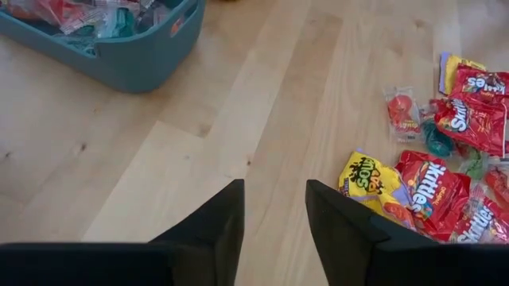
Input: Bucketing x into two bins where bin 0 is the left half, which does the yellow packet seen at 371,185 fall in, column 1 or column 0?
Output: column 1
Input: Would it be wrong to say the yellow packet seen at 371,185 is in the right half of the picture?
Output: no
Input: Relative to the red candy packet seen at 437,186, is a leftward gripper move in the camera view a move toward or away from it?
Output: away from
